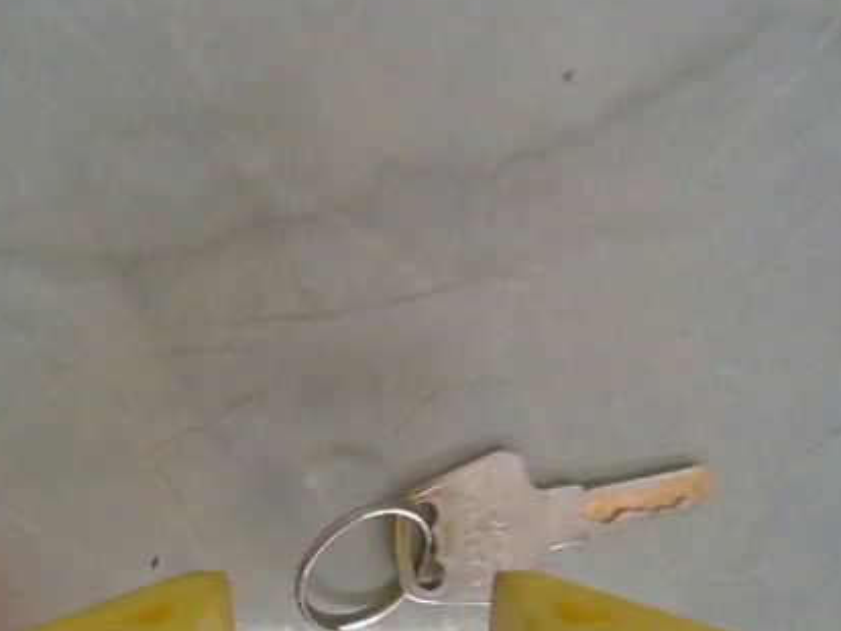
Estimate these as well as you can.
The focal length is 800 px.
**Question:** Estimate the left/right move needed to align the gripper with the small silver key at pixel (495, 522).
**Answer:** It's 0.8 in right.

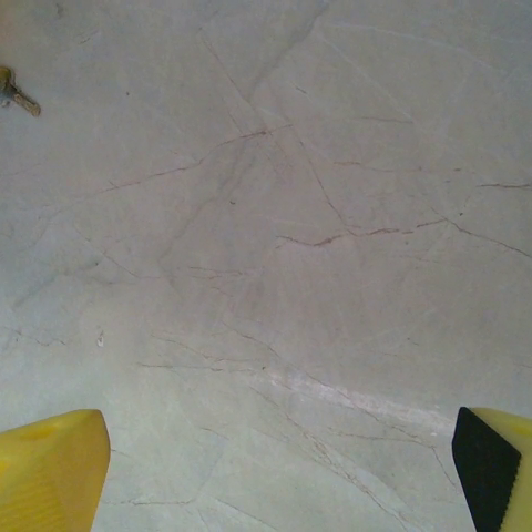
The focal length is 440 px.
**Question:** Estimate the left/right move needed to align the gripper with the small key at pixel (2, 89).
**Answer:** It's 6.9 in left.

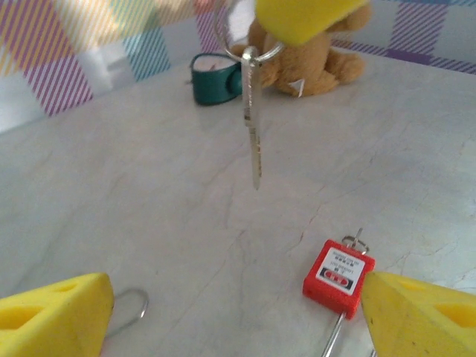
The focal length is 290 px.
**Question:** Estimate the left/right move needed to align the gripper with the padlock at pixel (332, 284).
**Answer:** It's 2.8 in right.

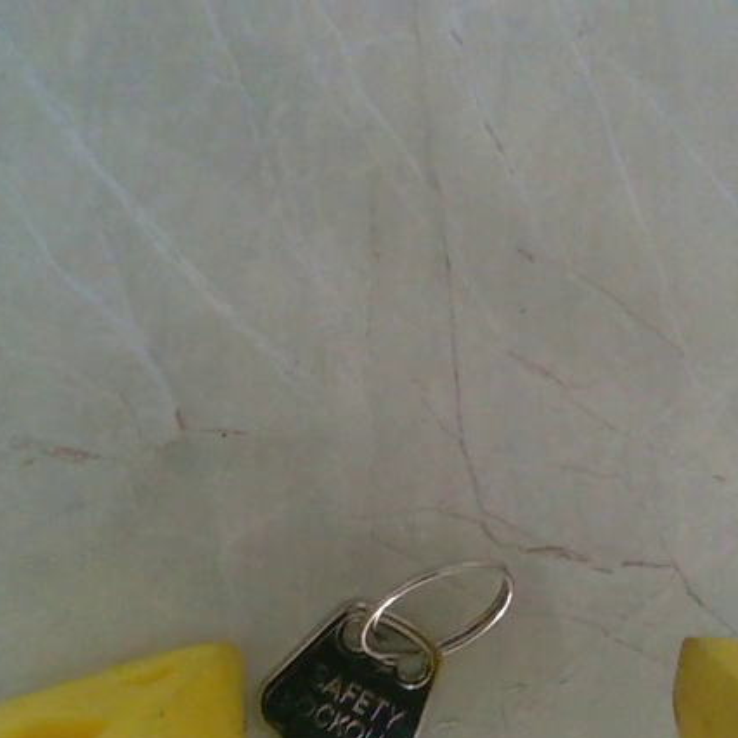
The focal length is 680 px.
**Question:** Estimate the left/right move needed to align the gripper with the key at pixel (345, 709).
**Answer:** It's 0.6 in left.

